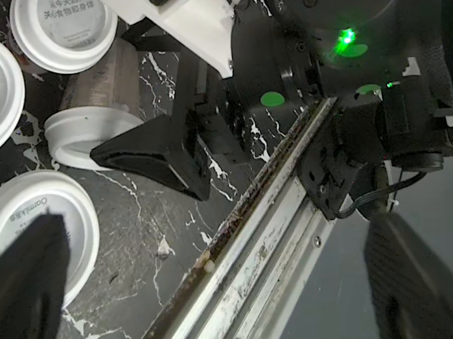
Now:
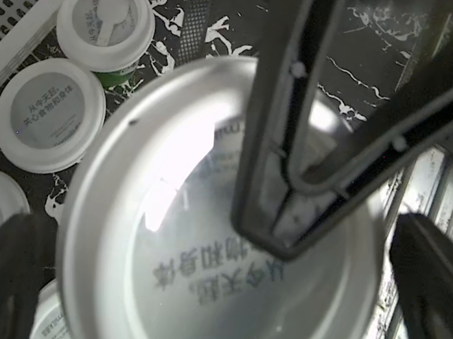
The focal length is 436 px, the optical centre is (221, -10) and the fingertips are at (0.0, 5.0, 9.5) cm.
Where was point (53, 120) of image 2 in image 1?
[68, 24]
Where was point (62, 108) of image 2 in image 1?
[79, 18]
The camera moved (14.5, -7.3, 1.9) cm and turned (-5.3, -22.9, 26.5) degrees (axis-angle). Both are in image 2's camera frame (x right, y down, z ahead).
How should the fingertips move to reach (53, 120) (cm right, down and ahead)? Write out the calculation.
Same point in image 1: (68, 24)
Lens distortion: small
Without the rotation = (68, 24) rotated by (5.3, 22.9, -26.5) degrees = (263, 6)
Shift in x = 263 − 53 = 210 px
Pixels from centre = 263 − 221 = 42 px
Depth = (focal length × move right − pixels from centre × move ahead) / shift = (436 × 14.5 − 42 × 1.9) / 210 = (6322 − 79.8) / 210 = 6242.2 / 210 = 29.7 cm
Right of the camera ≈ -11.4 cm
Down from the camera ≈ 8.3 cm
Offset = (right, down, depth) − fingertips = (-11.4, 8.3, 29.7) − (0.0, 5.0, 9.5) = (-11.4, 3.3, 20.2) cm
Between the fingers? no
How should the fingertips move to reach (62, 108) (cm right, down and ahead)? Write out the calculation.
Same point in image 1: (79, 18)
Lens distortion: small
Without the rotation = (79, 18) rotated by (5.3, 22.9, -26.5) degrees = (269, -3)
Shift in x = 269 − 62 = 207 px
Pixels from centre = 269 − 221 = 48 px
Depth = (focal length × move right − pixels from centre × move ahead) / shift = (436 × 14.5 − 48 × 1.9) / 207 = (6322 − 91.2) / 207 = 6230.8 / 207 = 30.1 cm
Right of the camera ≈ -11.0 cm
Down from the camera ≈ 7.6 cm
Offset = (right, down, depth) − fingertips = (-11.0, 7.6, 30.1) − (0.0, 5.0, 9.5) = (-11.0, 2.6, 20.6) cm
Between the fingers? no
